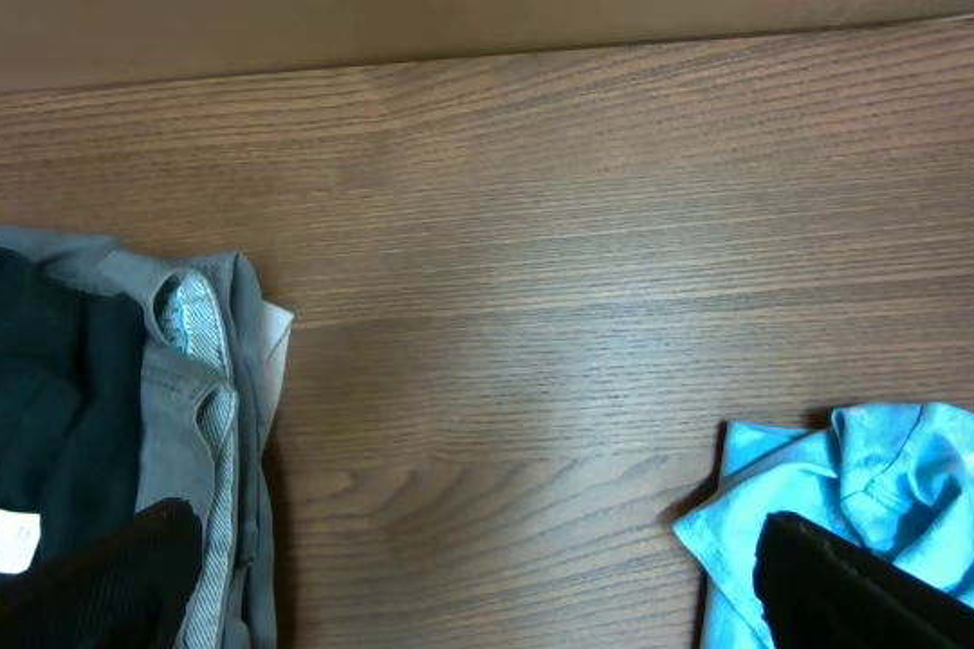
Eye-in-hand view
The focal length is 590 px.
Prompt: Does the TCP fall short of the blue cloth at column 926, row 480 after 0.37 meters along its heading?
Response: No.

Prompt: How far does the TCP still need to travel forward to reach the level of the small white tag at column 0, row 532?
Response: 11.4 centimeters.

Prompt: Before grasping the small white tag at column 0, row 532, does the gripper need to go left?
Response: Yes.

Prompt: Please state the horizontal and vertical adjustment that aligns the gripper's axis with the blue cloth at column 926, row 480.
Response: Right: 24.1 centimeters; down: 14.1 centimeters.

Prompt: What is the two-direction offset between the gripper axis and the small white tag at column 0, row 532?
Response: Left: 20.7 centimeters; down: 11.8 centimeters.

